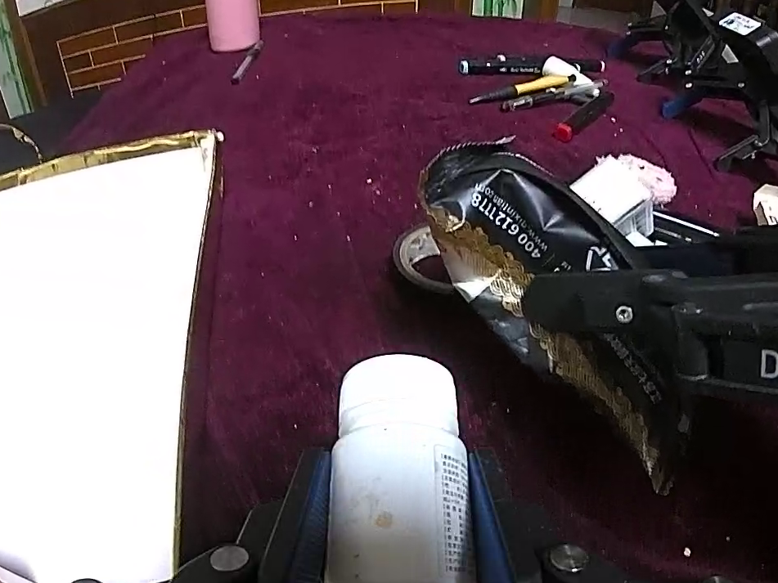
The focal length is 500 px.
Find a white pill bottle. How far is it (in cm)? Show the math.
Pixel: (397, 485)
Edge pixels: (331, 482), (468, 482)
Apparent size = 468 - 331 = 137 px
True size ~ 3.1 cm
Depth = focal length * true size / apparent size = 500 * 3.1 / 137 = 11.3 cm
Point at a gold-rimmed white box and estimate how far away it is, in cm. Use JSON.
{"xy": [19, 353], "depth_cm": 21.0}
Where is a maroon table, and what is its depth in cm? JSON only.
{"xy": [319, 172], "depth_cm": 33.7}
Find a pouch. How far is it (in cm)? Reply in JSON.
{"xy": [508, 248], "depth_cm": 15.7}
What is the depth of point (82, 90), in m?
1.088
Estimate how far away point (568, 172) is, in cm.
34.8
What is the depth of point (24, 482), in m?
0.166
